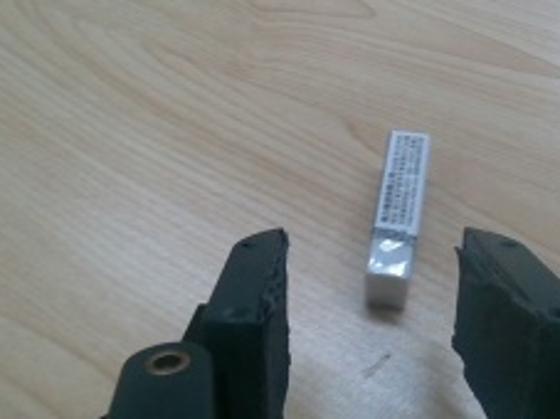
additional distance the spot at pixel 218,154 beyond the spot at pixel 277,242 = 7.5 cm
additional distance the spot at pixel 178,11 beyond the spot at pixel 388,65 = 2.8 cm
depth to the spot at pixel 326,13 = 19.7 cm
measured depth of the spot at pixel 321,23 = 19.5 cm
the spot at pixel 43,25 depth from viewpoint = 21.3 cm
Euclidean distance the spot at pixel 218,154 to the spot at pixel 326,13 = 7.1 cm
